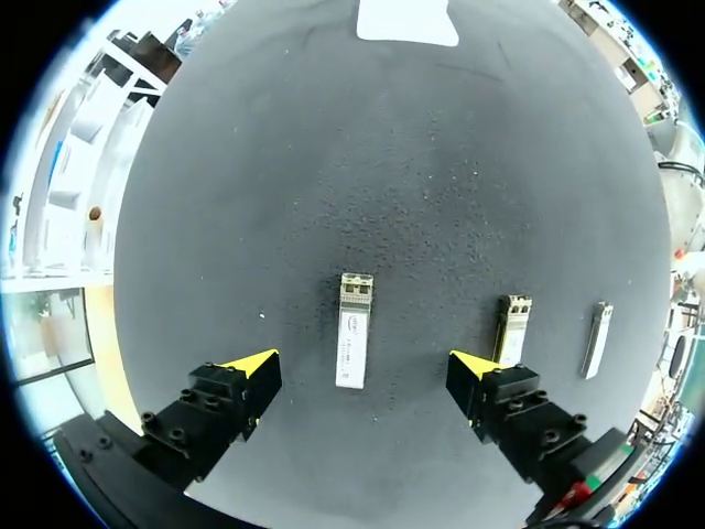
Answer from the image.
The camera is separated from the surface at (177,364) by 5 in.
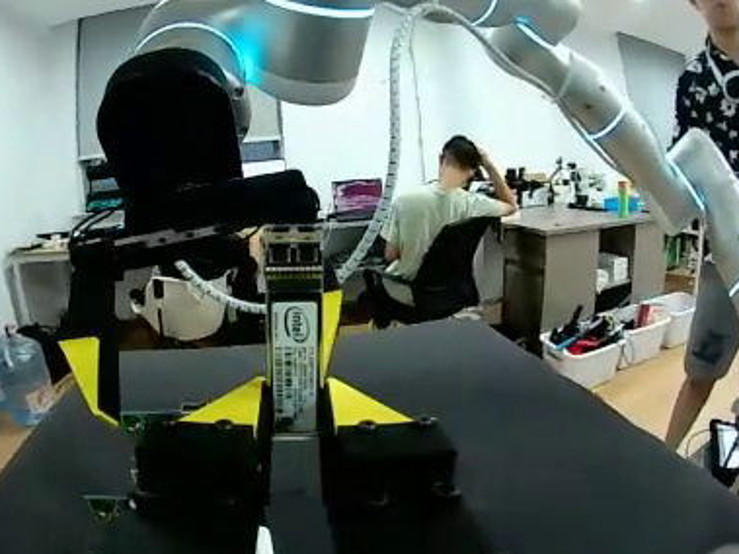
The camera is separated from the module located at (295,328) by 4 in.
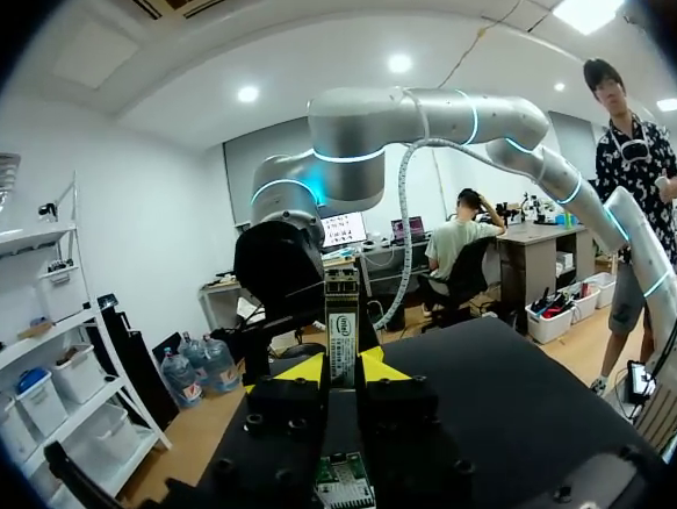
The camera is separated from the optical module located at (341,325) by 4 in.
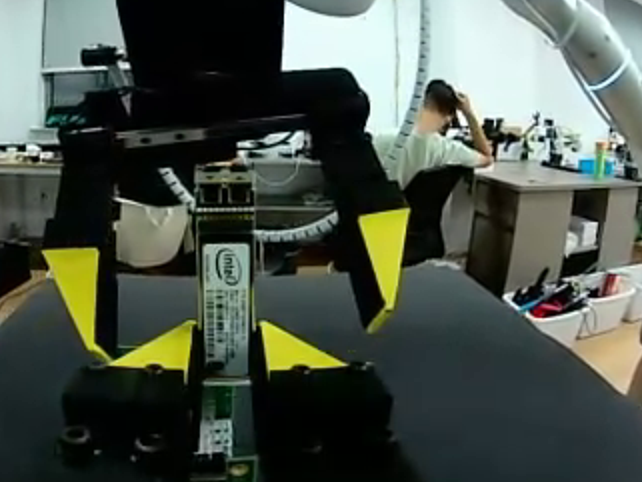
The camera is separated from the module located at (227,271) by 4 in.
